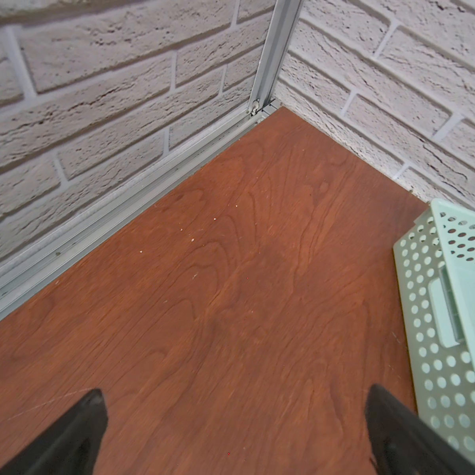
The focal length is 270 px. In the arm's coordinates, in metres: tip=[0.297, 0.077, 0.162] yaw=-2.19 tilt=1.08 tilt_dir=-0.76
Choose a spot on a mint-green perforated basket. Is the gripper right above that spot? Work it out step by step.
Mint-green perforated basket: at (440, 329)
Where the gripper would land: (192, 415)
Error right in the image ≈ 0.225 m
Error up in the image ≈ 0.066 m
Image right, in the arm's axes = (cos(yaw), sin(yaw)) = (cos(-2.19), sin(-2.19)) = (-0.580, -0.814)
Image up, in the arm's axes = (-sin(yaw), cos(yaw)) = (0.814, -0.580)
Move = error right * image right + error up * image up = 0.225 * (-0.580, -0.814) + 0.066 * (0.814, -0.580) = (-0.077, -0.221) m
New position = tip + move = (0.297, 0.077) + (-0.077, -0.221) = (0.220, -0.144) m
Distance to move = sqrt((-0.077)^2 + (-0.221)^2) = 0.234 m
Lined up (within 0.02 m)? 0.234 >= 0.02, so no
